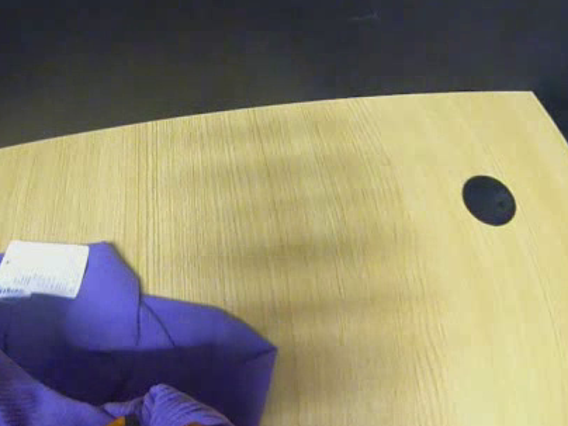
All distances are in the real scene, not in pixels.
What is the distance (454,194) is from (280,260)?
181 millimetres

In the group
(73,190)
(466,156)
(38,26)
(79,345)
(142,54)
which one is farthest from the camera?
(466,156)

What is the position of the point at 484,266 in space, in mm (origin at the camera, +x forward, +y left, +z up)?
(360, -177, -47)

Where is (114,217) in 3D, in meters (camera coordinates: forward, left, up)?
(0.369, 0.144, -0.004)

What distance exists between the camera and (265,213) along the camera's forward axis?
377 mm

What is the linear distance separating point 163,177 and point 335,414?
26.6cm

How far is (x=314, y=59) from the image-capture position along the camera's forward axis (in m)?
0.37

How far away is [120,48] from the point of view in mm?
306

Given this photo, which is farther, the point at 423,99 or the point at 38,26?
the point at 423,99

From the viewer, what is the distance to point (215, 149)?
1.361ft

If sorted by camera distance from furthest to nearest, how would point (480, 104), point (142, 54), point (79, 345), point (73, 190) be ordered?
point (480, 104) → point (73, 190) → point (142, 54) → point (79, 345)

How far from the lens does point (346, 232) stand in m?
0.37

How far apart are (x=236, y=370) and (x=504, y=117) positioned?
0.41 m

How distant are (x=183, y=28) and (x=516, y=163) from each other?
34.9 centimetres

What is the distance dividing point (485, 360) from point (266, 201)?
235 millimetres

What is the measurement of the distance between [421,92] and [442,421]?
349mm

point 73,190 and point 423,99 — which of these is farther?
point 423,99

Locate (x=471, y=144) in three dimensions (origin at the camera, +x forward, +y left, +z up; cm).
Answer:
(43.4, -19.8, 7.9)

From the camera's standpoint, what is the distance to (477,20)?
0.33 metres

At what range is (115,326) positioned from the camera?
29.8cm

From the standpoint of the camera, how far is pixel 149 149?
414mm

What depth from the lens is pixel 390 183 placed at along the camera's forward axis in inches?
15.78

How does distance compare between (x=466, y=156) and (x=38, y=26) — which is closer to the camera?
(x=38, y=26)
